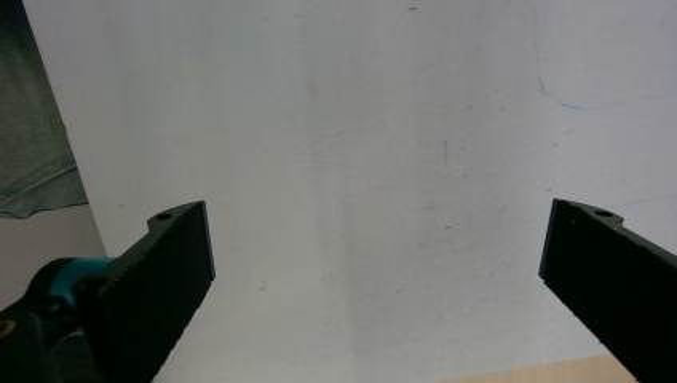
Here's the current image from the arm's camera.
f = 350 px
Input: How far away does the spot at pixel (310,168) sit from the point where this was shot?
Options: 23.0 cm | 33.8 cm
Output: 23.0 cm
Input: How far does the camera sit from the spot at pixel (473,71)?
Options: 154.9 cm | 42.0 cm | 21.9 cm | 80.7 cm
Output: 21.9 cm
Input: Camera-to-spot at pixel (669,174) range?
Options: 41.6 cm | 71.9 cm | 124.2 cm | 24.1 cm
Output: 24.1 cm
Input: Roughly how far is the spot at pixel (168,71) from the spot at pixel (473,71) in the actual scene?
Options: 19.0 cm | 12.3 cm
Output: 19.0 cm
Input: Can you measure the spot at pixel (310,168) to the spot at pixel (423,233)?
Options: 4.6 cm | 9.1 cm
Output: 9.1 cm
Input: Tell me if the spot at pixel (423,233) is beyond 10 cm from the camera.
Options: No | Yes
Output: Yes
